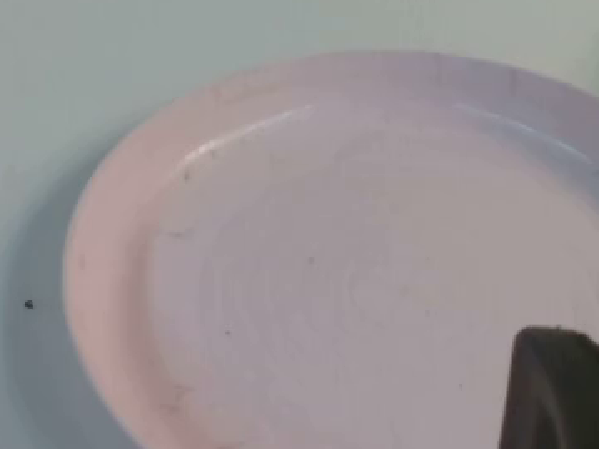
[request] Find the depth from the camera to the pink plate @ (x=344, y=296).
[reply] 11.1 inches
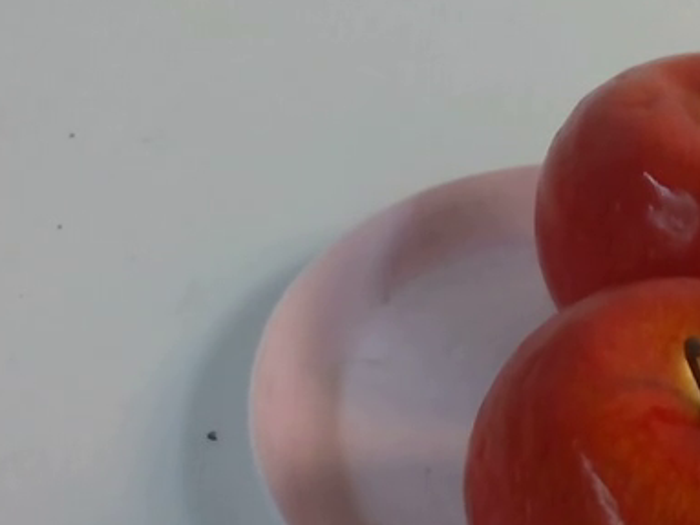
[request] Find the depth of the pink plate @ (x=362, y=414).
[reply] 11.0 inches
